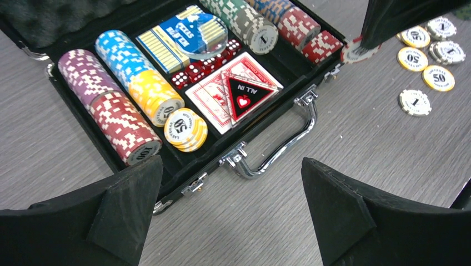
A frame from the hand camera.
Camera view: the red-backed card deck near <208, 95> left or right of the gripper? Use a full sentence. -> In this image, the red-backed card deck near <208, 95> sits on the gripper's left.
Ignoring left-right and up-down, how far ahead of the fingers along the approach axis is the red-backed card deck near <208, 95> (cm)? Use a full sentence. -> The red-backed card deck near <208, 95> lies ahead of the gripper tips, along the gripper axis, by 11.8 centimeters.
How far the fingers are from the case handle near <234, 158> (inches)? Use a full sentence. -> Right now, the case handle near <234, 158> is 3.2 inches from the gripper tips.
